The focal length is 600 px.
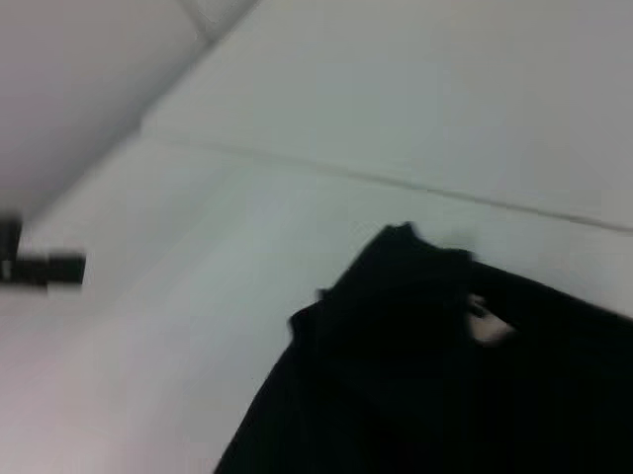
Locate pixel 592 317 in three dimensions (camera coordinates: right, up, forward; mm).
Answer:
(147, -43, 330)

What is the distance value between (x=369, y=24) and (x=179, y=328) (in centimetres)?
41.1

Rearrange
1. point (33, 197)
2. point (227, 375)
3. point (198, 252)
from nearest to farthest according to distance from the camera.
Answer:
1. point (227, 375)
2. point (198, 252)
3. point (33, 197)

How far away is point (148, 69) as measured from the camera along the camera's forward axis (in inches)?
30.65

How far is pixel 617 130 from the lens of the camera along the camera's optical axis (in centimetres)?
42.1

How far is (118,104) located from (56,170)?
0.368 ft

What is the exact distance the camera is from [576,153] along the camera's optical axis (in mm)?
421

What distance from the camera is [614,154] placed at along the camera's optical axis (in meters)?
0.407

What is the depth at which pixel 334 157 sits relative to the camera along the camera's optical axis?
530 millimetres

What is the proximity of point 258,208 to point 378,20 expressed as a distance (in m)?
0.289

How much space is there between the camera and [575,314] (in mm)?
335

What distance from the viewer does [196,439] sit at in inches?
14.86

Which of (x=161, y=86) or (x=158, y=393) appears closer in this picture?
(x=158, y=393)

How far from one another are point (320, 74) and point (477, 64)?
174 millimetres

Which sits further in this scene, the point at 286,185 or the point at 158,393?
the point at 286,185

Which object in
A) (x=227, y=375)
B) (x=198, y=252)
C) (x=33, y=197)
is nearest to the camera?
(x=227, y=375)

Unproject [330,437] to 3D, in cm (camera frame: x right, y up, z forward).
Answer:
(0.4, -10.9, 32.7)

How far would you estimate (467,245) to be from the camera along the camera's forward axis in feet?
1.322

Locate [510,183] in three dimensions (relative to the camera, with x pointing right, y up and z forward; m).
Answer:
(0.133, 0.039, 0.426)

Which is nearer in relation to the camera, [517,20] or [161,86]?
[517,20]

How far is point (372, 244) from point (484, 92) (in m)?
0.182

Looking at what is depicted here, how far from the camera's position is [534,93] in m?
0.481

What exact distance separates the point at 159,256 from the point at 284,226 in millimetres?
121
